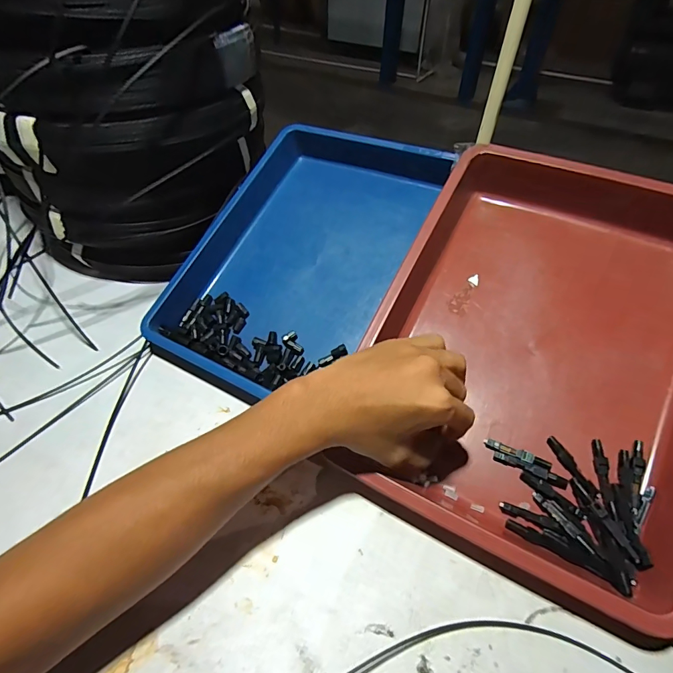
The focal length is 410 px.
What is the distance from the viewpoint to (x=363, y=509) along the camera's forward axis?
1.069 feet

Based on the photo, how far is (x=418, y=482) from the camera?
336 millimetres

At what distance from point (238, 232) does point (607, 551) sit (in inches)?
18.08

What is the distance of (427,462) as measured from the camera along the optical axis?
1.023 ft

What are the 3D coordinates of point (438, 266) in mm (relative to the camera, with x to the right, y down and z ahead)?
(105, -72, 416)

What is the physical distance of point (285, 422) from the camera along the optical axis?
0.261m

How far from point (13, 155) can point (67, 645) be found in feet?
1.397

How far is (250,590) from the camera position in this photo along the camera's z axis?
0.927ft

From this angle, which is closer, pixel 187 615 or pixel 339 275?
pixel 187 615

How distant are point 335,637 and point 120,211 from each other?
418 mm

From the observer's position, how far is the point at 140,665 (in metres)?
0.254

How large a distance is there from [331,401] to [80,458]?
0.763 ft

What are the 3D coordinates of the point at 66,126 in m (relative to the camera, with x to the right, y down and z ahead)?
(-0.233, -0.181, 0.357)

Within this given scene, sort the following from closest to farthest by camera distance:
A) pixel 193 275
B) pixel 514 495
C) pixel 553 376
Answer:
1. pixel 514 495
2. pixel 553 376
3. pixel 193 275

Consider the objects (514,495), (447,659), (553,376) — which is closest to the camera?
(447,659)

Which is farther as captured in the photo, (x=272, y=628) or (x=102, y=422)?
(x=102, y=422)

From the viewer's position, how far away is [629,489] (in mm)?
311

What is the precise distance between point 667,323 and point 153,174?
50.2cm

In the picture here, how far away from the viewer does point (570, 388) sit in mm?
351

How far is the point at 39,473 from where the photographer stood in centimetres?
33.7

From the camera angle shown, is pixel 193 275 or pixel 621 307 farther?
pixel 193 275

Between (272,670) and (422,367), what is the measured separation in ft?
0.695

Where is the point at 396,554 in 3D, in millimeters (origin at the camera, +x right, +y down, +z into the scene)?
(45, 163, 303)
